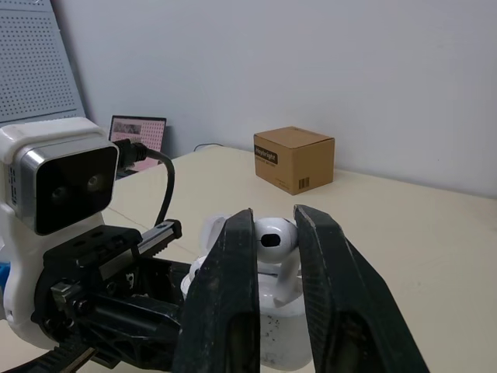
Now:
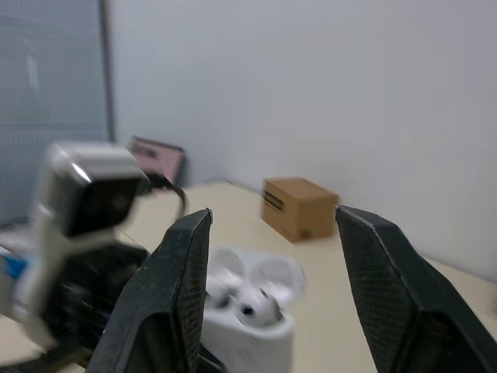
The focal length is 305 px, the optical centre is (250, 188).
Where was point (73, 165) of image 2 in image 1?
moved
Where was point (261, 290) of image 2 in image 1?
moved
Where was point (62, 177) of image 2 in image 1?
moved
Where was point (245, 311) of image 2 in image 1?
moved
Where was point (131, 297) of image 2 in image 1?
on the gripper
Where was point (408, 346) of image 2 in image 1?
on the gripper
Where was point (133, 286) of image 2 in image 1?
on the gripper
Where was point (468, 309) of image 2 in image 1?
on the gripper
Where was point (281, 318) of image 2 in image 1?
moved
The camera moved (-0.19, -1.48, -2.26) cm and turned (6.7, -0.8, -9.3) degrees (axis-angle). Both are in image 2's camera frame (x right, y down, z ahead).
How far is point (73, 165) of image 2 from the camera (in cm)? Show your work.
Match in image 1: it moved, so can't triangulate
Depth ≈ 14.9 cm
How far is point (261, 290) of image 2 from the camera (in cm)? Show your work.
Match in image 1: it moved, so can't triangulate
Depth ≈ 13.6 cm
